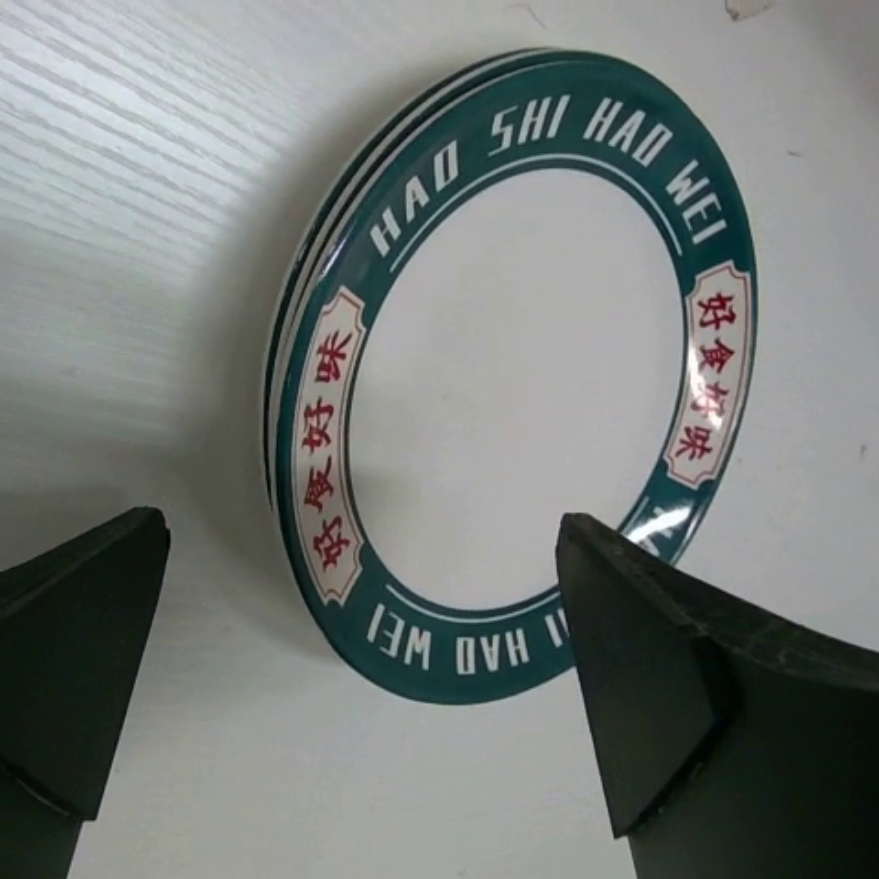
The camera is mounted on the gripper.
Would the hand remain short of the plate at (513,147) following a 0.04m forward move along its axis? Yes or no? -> yes
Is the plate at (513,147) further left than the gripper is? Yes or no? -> no
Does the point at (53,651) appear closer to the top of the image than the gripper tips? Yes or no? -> no
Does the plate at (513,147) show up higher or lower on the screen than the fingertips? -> higher
